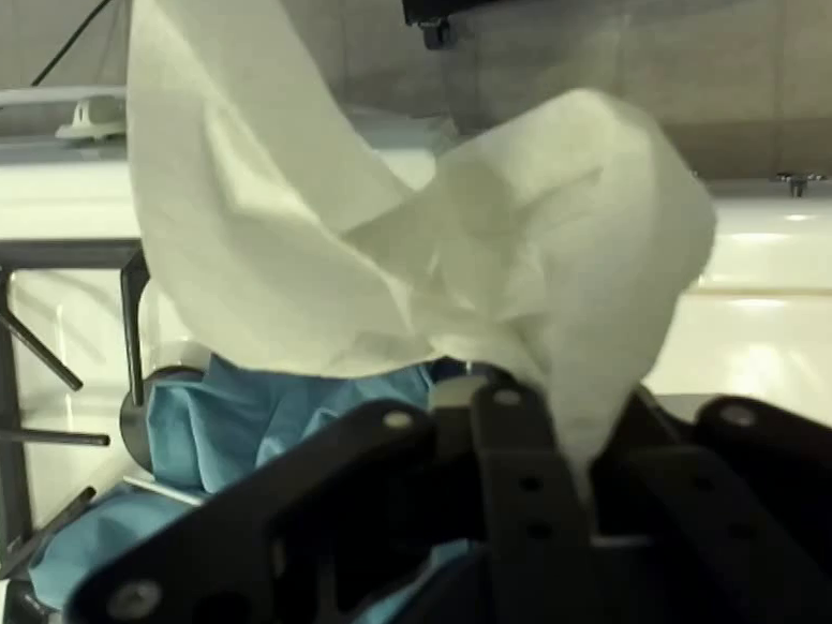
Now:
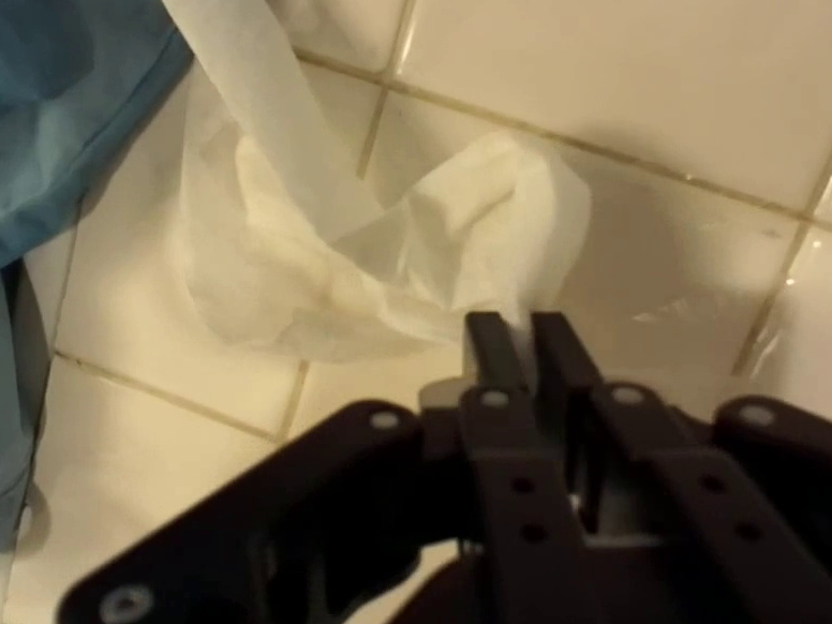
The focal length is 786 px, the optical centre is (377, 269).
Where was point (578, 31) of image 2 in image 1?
hidden
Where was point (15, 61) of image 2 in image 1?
hidden
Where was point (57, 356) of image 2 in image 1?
out of view
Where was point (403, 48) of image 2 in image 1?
hidden
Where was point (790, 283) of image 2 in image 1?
out of view
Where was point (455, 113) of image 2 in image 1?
hidden
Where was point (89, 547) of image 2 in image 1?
out of view
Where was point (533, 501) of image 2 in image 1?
on the gripper
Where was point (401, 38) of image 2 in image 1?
hidden
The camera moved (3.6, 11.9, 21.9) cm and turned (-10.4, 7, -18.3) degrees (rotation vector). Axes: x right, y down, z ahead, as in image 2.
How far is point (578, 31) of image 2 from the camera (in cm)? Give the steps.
In image 1: hidden, so can't triangulate
Estimated depth ≈ 19.4 cm
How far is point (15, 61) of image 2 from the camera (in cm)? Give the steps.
In image 1: hidden, so can't triangulate
Estimated depth ≈ 17.6 cm
